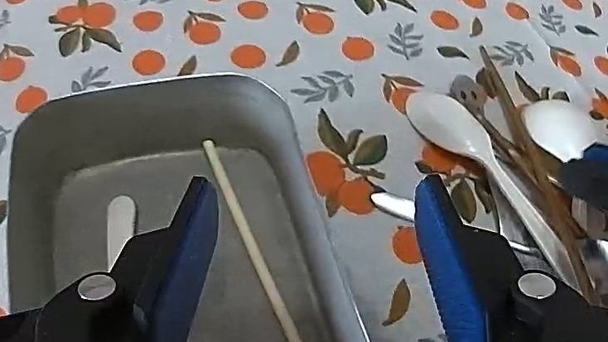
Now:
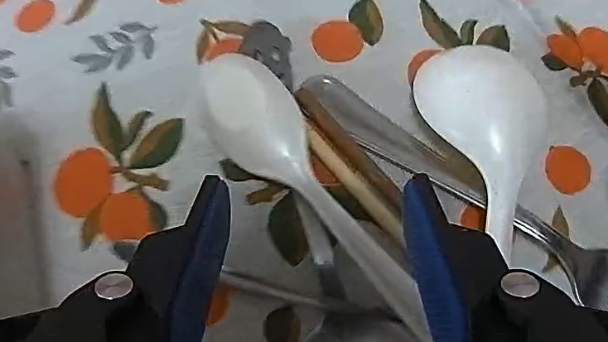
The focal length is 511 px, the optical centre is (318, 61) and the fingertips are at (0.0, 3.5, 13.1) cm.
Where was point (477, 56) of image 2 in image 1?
[559, 105]
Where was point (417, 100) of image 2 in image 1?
[528, 129]
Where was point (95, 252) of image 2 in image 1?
[340, 218]
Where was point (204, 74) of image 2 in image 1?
[401, 107]
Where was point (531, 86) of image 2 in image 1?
[588, 124]
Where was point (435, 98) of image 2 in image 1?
[539, 128]
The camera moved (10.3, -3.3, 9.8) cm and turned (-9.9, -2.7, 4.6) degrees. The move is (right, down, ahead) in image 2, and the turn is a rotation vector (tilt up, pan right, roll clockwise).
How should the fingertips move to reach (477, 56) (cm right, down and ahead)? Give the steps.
Same point in image 1: (559, 105)
Lens distortion: too large to triangulate
Depth ≈ 18.7 cm
Right of the camera ≈ 6.0 cm
Down from the camera ≈ -0.2 cm
From the fingertips = (right, down, depth) - fingertips = (6.0, -0.2, 18.7) - (0.0, 3.5, 13.1) = (6.0, -3.7, 5.6) cm
Between the fingers? no
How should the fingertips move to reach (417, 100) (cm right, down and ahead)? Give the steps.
Same point in image 1: (528, 129)
Lens distortion: too large to triangulate
Depth ≈ 18.2 cm
Right of the camera = (x - centre x) * depth / focal length = (417 - 318) * 18.2 / 511 = 3.5 cm
Down from the camera = (y - centre y) * depth / focal length = (100 - 61) * 18.2 / 511 = 1.4 cm
From the fingertips = (right, down, depth) - fingertips = (3.5, 1.4, 18.2) - (0.0, 3.5, 13.1) = (3.5, -2.1, 5.1) cm
Between the fingers? no
